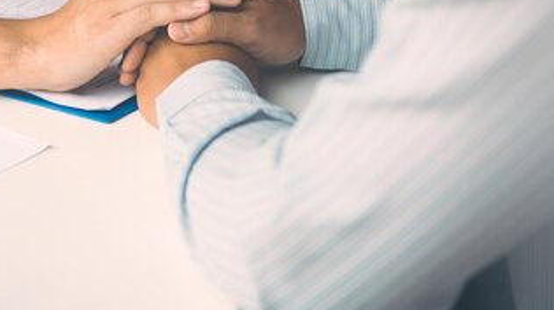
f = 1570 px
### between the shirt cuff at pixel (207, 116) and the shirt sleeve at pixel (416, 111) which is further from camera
the shirt cuff

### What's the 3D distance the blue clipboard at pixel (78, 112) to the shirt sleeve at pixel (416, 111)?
16.4 inches

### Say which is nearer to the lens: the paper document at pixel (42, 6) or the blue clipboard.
the blue clipboard

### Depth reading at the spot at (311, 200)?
36.0 inches

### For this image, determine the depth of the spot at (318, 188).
35.9 inches

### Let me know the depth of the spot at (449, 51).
34.6 inches

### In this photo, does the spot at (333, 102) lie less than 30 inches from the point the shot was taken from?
no

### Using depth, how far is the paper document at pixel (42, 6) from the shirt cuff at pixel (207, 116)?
18.3 inches

